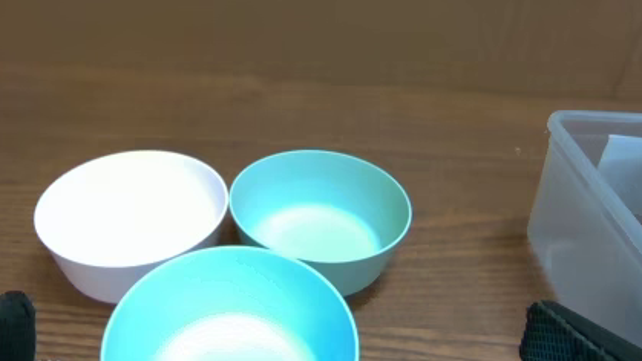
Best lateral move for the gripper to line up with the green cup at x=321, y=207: right.
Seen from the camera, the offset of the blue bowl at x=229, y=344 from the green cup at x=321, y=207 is 59 millimeters left, 63 millimeters down and 109 millimeters back.
